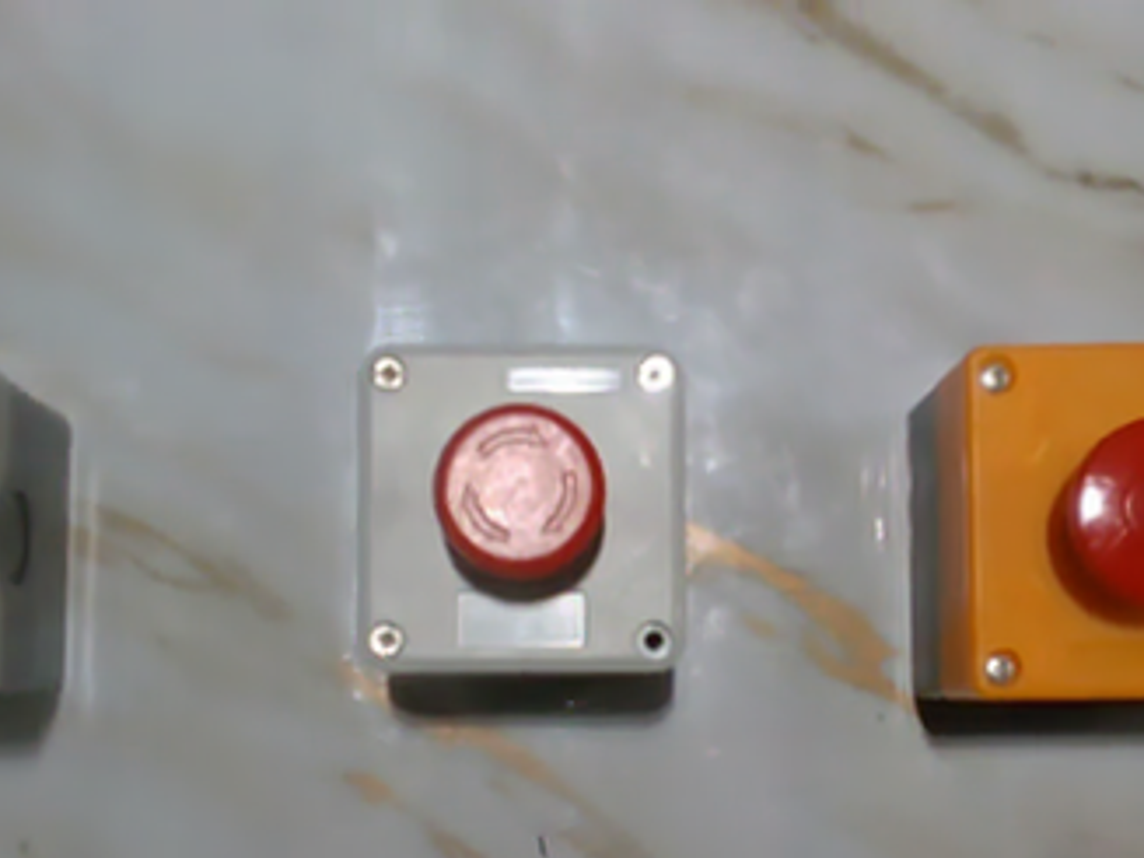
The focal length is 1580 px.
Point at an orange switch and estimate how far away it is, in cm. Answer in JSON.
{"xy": [1103, 453], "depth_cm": 33.1}
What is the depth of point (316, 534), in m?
0.408
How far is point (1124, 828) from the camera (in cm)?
40.9
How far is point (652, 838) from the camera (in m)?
0.406
